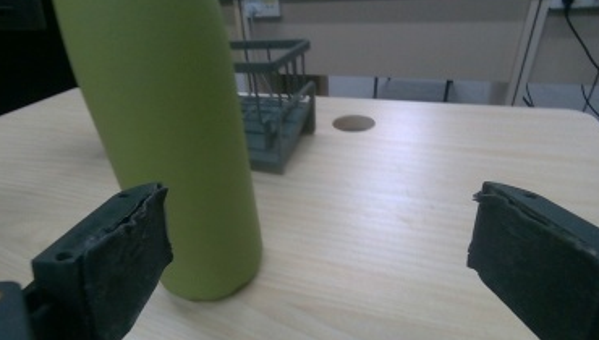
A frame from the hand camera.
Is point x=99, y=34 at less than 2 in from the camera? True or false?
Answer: False.
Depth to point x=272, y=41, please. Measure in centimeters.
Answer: 36.7 cm.
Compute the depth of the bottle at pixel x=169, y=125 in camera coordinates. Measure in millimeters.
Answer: 151 mm.
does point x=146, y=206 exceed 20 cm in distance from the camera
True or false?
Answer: False.
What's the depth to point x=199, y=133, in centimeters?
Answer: 15.9 cm.
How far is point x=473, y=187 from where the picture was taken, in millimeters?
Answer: 299 mm.
